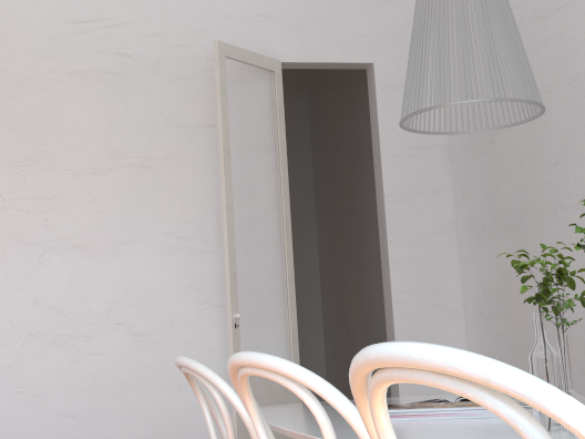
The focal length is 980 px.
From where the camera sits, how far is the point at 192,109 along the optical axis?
4263mm

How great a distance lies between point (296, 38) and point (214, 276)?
115 centimetres

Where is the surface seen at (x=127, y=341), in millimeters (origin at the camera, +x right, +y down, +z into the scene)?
(-682, 507, 4049)

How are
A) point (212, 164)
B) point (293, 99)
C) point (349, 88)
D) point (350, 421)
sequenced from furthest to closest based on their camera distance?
point (293, 99), point (349, 88), point (212, 164), point (350, 421)

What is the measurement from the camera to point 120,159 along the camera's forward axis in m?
4.15

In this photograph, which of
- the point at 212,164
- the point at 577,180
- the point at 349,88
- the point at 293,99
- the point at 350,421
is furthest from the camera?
the point at 293,99

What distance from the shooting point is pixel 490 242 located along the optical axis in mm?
4181

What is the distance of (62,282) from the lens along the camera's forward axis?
4.01 metres

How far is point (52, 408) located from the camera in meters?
3.94

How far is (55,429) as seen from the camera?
12.9 feet

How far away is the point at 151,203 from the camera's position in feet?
13.6

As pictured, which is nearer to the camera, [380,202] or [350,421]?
[350,421]

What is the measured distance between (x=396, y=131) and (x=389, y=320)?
852 millimetres

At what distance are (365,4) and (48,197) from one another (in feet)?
5.58

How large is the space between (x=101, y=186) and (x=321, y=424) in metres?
2.90

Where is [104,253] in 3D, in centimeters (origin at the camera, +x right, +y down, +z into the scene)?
(-79, 14, 407)

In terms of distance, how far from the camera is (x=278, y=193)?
4.25m

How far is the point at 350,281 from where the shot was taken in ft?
19.6

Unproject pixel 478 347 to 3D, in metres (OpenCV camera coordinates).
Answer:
(0.80, 0.55, 4.32)

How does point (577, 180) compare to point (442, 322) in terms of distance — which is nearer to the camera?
point (577, 180)

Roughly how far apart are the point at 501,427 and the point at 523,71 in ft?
2.32

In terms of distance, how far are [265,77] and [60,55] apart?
35.1 inches
